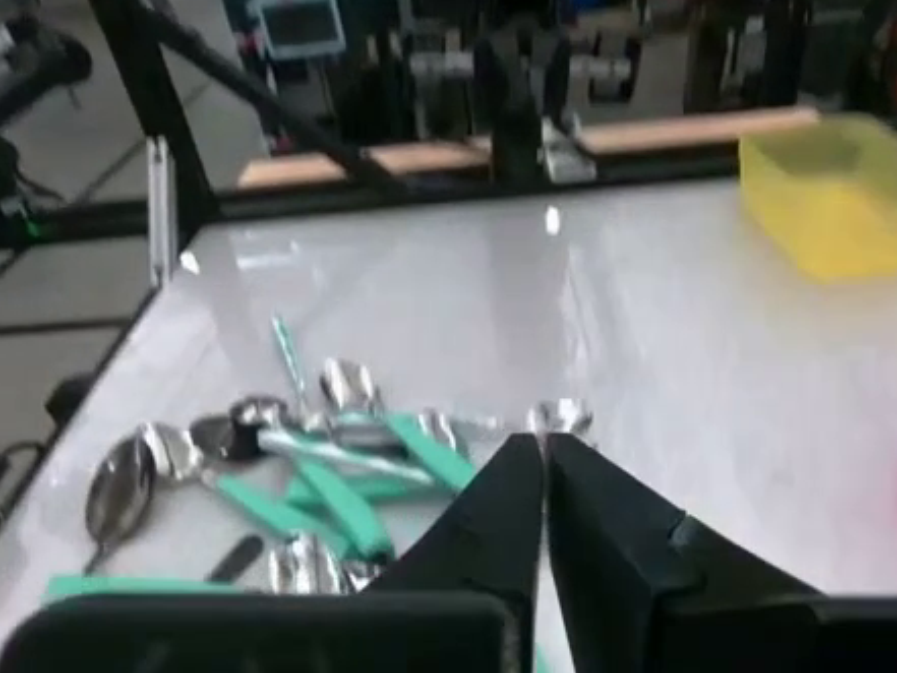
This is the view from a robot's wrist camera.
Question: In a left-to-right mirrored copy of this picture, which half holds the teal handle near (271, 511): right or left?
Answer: right

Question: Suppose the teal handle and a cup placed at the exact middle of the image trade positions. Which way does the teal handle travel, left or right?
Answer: right

